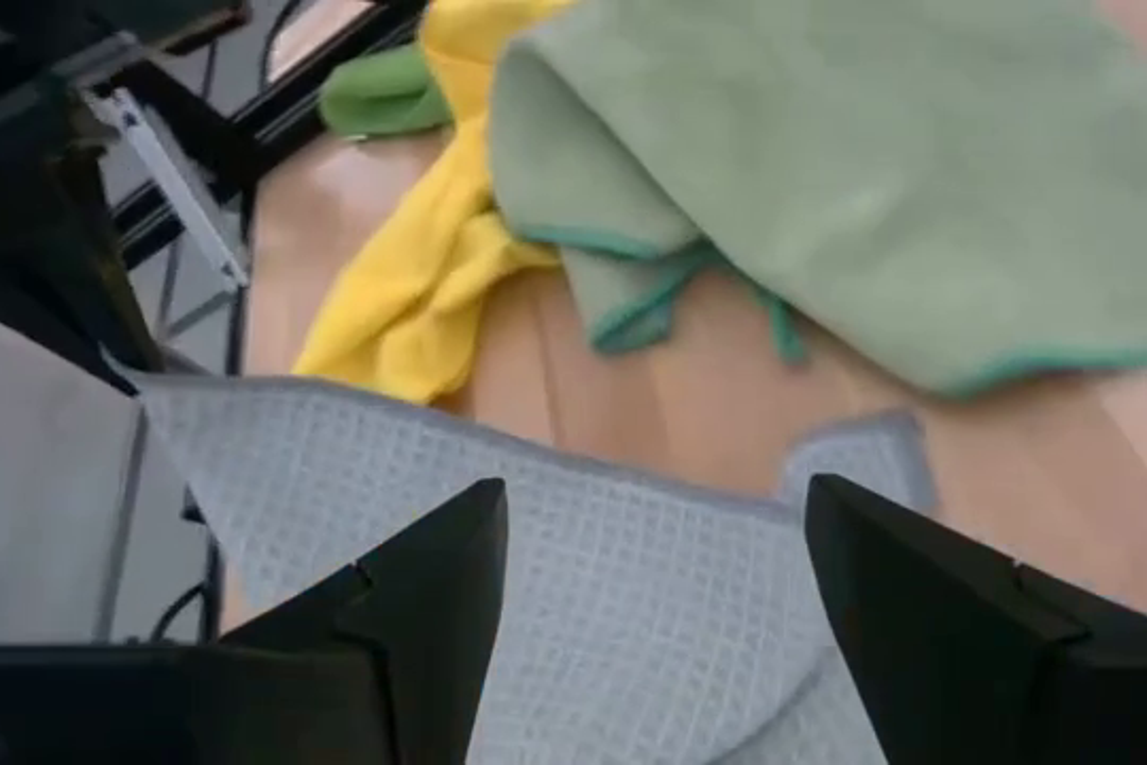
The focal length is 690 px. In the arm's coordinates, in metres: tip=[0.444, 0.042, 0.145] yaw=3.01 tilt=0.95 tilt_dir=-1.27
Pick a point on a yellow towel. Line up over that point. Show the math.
Yellow towel: pixel (389, 343)
Going straight down, the gripper lands at: (858, 623)
Error right in the image ~ -0.212 m
Error up in the image ~ 0.158 m
Image right, in the arm's axes = (cos(yaw), sin(yaw)) = (cos(3.01), sin(3.01)) = (-0.991, 0.131)
Image up, in the arm's axes = (-sin(yaw), cos(yaw)) = (-0.131, -0.991)
Move = error right * image right + error up * image up = -0.212 * (-0.991, 0.131) + 0.158 * (-0.131, -0.991) = (0.189, -0.184) m
New position = tip + move = (0.444, 0.042) + (0.189, -0.184) = (0.633, -0.142) m
Distance to move = sqrt(0.189**2 + (-0.184)**2) = 0.264 m
Already lined up (within 0.02 m)? 0.264 >= 0.02, so no
